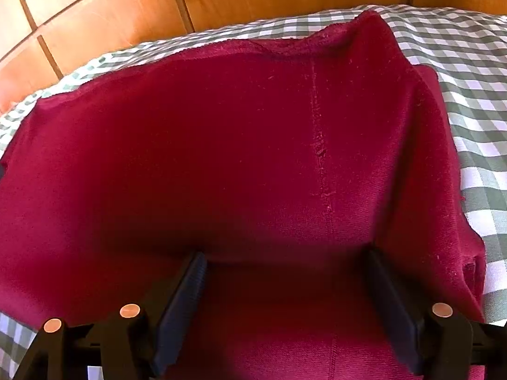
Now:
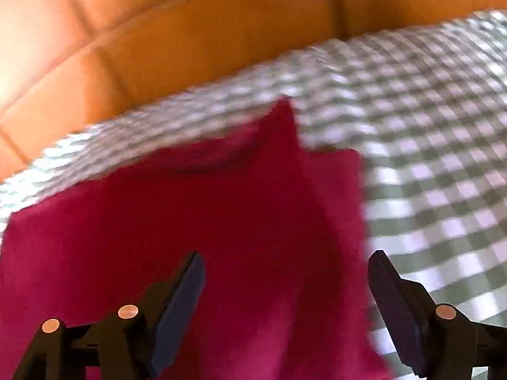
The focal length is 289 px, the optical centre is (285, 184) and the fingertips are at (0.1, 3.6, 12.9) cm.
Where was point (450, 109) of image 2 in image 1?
[506, 69]
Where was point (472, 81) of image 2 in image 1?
out of view
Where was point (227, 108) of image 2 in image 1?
[301, 29]
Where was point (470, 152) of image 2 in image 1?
out of view
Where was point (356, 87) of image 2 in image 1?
[425, 35]
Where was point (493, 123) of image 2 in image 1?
out of view
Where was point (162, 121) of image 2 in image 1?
[226, 34]
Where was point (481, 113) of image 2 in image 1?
out of view
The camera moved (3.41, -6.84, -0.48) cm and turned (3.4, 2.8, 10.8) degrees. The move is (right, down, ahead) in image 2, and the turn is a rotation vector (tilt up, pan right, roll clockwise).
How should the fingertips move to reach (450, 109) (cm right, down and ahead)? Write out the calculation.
Same point in image 1: (506, 69)
Lens distortion: too large to triangulate
Estimated depth ~ 22.5 cm
Right of the camera ~ 14.9 cm
Down from the camera ~ -6.8 cm
From the fingertips = (right, down, depth) - fingertips = (14.9, -6.8, 22.5) - (0.1, 3.6, 12.9) = (14.8, -10.4, 9.6) cm
Between the fingers? no
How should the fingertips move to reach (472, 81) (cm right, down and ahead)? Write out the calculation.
Same point in image 1: out of view, so can't triangulate
Estimated depth ~ 24.3 cm
Right of the camera ~ 19.7 cm
Down from the camera ~ -10.8 cm
From the fingertips = (right, down, depth) - fingertips = (19.7, -10.8, 24.3) - (0.1, 3.6, 12.9) = (19.6, -14.4, 11.4) cm
Between the fingers? no
